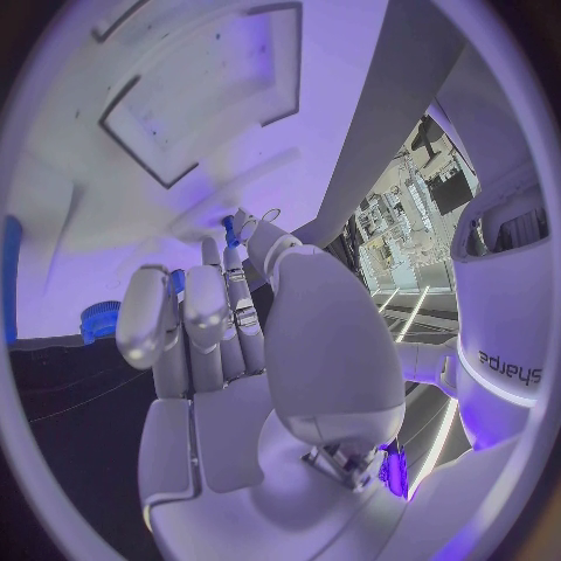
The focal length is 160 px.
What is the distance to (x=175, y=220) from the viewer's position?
10.1cm

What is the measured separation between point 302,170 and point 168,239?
0.412 ft

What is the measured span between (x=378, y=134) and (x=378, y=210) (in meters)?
3.424

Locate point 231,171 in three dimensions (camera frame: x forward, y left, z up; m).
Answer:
(0.092, 0.028, 0.057)

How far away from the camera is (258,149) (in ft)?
0.285

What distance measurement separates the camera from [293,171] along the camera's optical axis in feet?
0.412

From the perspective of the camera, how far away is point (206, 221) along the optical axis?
4.75 inches

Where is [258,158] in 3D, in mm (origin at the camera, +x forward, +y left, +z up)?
(94, 11, 65)

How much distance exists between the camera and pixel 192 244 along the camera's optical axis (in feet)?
0.448

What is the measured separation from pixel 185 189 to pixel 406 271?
406.8 cm

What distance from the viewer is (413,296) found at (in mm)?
2918

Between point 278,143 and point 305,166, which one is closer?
point 278,143

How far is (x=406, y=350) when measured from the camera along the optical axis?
34.6cm

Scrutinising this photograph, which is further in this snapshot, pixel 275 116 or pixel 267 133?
pixel 267 133

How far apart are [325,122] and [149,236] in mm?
148

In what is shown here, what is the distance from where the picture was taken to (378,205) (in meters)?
2.711

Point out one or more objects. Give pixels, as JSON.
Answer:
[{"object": "board", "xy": [177, 117]}]

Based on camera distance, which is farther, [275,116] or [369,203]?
[369,203]
